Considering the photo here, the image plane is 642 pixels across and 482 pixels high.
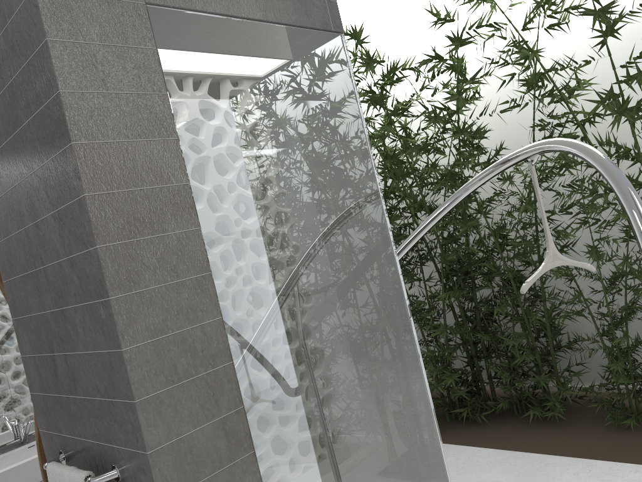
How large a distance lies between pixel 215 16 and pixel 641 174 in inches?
145

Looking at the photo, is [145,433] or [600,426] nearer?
[145,433]

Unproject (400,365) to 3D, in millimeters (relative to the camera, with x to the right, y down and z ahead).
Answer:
(306, 481, 2149)

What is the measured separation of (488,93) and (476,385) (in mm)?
2552

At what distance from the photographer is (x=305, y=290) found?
1.86 metres

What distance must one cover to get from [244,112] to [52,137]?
0.59m

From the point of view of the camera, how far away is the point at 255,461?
5.29 ft

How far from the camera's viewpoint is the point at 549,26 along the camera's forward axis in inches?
153

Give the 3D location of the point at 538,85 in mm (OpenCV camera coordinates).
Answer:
(1602, -1144, 4099)

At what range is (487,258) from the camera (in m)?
4.84

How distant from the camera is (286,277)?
1.81m

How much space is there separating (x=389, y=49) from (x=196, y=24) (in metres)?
4.13

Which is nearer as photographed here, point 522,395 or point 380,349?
point 380,349

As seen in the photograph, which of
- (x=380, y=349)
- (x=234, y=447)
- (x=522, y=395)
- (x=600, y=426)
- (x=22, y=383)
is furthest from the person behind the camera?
(x=522, y=395)

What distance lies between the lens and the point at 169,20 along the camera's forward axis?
5.44 feet

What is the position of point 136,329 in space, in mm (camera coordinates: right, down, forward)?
(-473, 228, 1428)

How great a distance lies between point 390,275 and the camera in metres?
2.20

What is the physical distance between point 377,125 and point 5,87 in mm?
4477

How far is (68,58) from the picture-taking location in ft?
4.65

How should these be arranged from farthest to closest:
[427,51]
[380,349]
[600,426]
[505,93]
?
[427,51], [505,93], [600,426], [380,349]

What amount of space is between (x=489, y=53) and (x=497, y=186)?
1.15 meters

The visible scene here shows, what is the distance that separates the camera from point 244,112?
1.81 m
